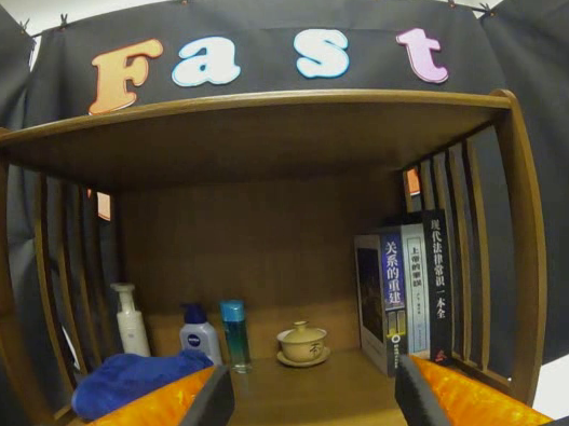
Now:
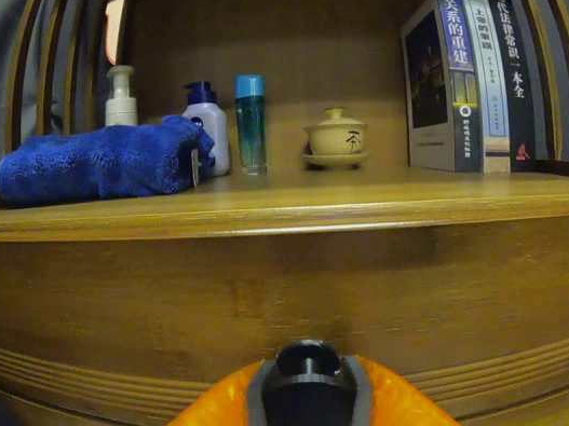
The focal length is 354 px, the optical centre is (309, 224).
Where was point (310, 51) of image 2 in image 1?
[276, 259]
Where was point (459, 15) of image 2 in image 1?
[397, 258]
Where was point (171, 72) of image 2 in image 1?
[160, 270]
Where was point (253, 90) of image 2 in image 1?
[236, 316]
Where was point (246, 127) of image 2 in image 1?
[233, 340]
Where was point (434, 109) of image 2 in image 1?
[375, 326]
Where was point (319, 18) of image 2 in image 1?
[282, 226]
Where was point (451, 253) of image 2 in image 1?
out of view
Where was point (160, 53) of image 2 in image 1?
[150, 256]
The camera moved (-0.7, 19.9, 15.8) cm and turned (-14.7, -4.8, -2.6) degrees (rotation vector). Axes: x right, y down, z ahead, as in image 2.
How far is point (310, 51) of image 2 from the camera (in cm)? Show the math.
Same point in image 1: (276, 259)
Lens distortion: too large to triangulate
Depth ~ 45.6 cm
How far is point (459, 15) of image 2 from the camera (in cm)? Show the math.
Same point in image 1: (397, 258)
Lens distortion: too large to triangulate
Depth ~ 29.2 cm
